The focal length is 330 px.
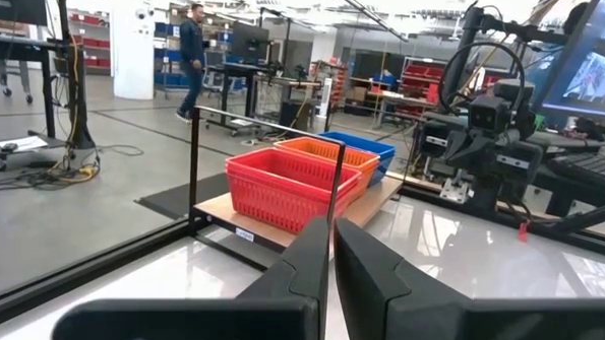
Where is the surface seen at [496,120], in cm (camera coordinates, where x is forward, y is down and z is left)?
(47.1, -7.1, -27.9)

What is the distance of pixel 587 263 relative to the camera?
44.5cm

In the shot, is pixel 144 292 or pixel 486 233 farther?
pixel 486 233

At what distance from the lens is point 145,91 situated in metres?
3.67

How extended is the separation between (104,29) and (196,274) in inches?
164.26

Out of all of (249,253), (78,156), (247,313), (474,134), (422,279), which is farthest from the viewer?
(78,156)

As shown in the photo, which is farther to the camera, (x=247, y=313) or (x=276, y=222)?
(x=276, y=222)

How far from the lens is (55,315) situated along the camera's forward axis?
0.889ft

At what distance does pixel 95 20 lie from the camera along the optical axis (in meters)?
3.53

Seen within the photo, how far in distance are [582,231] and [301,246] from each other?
62.1 centimetres

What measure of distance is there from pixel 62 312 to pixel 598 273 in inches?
24.01

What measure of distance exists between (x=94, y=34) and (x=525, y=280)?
171.78 inches

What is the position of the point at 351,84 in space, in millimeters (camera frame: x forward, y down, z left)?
(3748, -968, -553)

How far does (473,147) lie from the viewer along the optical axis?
0.47m

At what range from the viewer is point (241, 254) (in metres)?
0.37

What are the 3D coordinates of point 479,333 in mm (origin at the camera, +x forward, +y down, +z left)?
(35, 18, -19)

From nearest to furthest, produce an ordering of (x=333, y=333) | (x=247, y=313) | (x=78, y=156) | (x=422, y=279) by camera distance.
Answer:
(x=247, y=313) → (x=422, y=279) → (x=333, y=333) → (x=78, y=156)

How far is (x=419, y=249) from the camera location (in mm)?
427

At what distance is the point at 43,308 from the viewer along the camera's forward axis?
27.6 centimetres

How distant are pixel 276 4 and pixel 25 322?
4005 mm

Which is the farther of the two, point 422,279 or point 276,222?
point 276,222

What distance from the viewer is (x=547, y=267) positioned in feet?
1.39

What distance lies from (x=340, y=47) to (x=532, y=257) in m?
3.82
